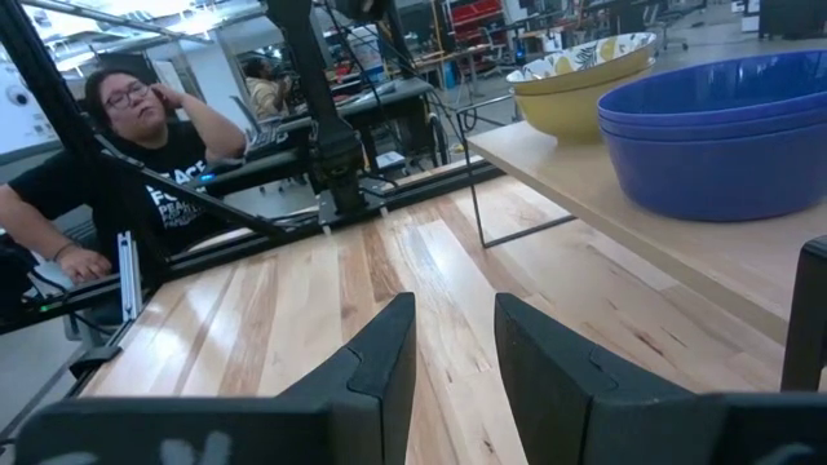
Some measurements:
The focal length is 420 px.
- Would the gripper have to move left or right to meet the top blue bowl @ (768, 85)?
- right
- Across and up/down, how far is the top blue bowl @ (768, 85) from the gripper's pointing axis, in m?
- 0.193 metres to the right; 0.053 metres up
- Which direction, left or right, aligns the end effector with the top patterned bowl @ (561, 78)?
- right
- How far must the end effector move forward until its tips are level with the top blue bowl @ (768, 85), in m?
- 0.159 metres
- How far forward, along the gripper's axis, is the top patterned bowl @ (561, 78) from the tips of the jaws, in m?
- 0.247 metres
